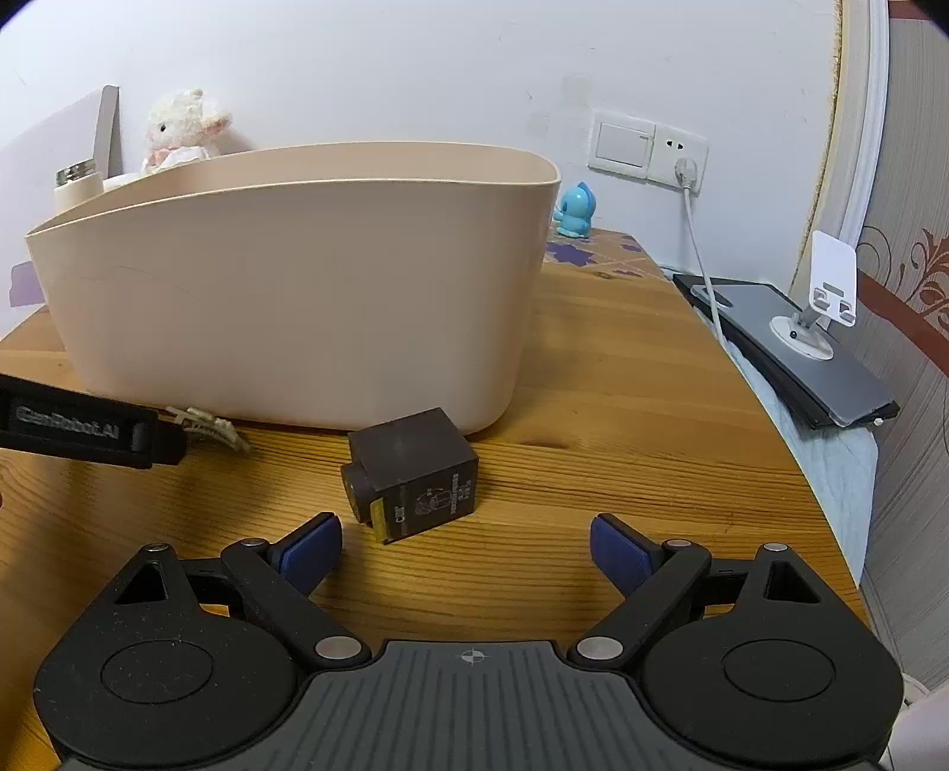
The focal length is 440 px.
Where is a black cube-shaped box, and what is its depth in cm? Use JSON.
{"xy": [410, 477], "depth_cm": 14.7}
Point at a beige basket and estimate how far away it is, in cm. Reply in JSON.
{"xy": [354, 284], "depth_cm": 13.9}
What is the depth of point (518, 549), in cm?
16.4
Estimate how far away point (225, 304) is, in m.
0.14
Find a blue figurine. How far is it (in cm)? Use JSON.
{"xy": [578, 204], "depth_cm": 48.8}
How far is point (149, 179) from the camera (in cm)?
23.7
